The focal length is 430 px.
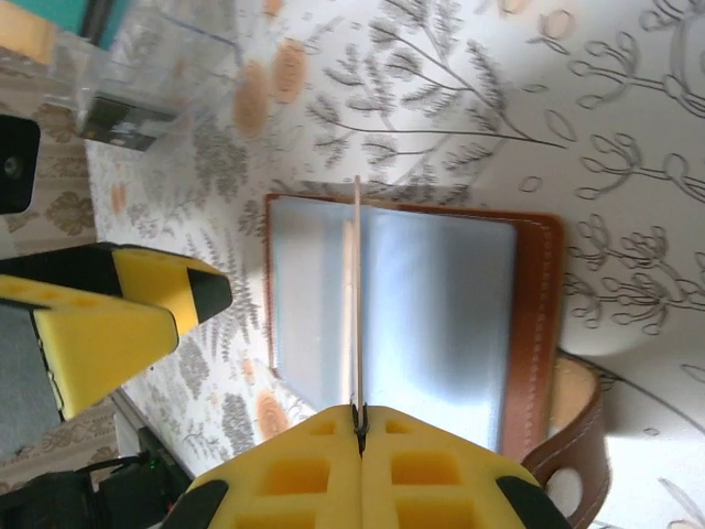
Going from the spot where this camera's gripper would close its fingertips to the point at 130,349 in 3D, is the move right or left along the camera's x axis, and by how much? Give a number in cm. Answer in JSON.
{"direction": "left", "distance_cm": 7.6}

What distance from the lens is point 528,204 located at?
4.92 inches

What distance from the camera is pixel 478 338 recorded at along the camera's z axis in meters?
0.132

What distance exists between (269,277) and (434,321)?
0.378ft

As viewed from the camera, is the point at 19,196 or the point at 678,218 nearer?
the point at 678,218

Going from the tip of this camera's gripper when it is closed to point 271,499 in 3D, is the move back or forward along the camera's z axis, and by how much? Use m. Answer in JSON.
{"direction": "back", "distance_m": 0.036}

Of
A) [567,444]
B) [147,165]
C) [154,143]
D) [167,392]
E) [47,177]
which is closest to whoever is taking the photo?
[567,444]

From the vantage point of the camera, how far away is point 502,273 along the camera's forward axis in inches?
4.88

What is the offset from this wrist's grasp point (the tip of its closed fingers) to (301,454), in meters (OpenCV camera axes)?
(-0.010, -0.004, -0.023)

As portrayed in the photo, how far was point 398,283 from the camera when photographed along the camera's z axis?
15.5 cm

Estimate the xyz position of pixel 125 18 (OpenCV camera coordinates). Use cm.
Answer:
(-13.6, -14.5, 25.1)

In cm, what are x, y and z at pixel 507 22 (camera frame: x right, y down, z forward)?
(4.4, -6.9, 12.2)

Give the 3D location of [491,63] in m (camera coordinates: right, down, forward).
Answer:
(0.041, -0.060, 0.128)

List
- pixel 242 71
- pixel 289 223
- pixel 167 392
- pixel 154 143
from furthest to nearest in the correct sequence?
pixel 167 392
pixel 154 143
pixel 242 71
pixel 289 223

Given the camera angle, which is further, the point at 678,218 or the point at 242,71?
the point at 242,71

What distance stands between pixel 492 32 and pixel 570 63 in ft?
0.088

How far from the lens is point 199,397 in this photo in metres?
0.367

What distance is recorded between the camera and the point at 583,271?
4.54 inches

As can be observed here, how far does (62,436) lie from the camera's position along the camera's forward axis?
67.3 cm

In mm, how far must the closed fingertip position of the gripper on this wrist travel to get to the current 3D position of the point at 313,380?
115

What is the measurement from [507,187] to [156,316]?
123 mm

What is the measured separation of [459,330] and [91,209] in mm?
717

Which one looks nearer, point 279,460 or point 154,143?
point 279,460

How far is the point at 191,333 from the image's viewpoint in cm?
36.4

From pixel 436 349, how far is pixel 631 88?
9.1 centimetres

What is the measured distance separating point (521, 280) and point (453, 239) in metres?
0.024

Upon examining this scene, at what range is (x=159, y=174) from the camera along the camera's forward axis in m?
0.376
